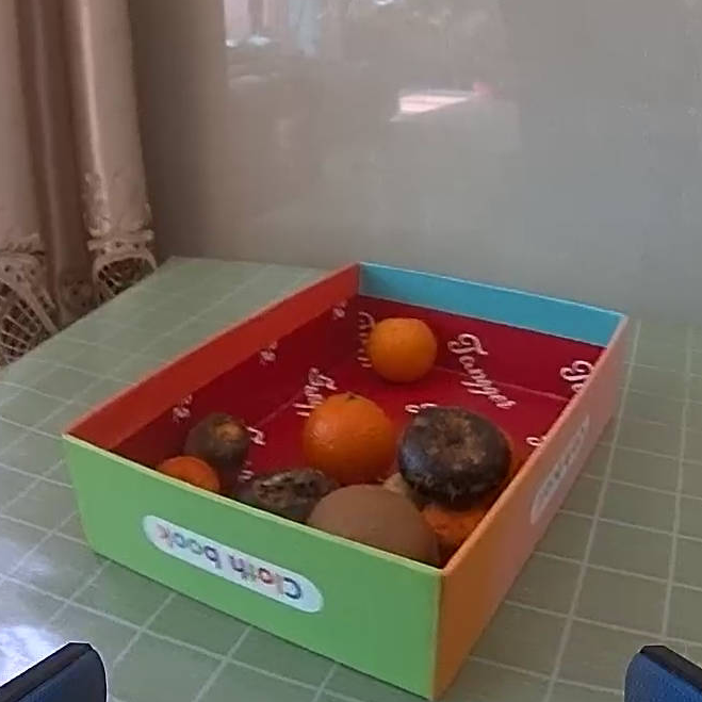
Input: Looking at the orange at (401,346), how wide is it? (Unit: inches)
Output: 1.6
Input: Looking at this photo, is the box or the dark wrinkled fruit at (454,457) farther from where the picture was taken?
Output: box
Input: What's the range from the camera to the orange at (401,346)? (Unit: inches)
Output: 17.7
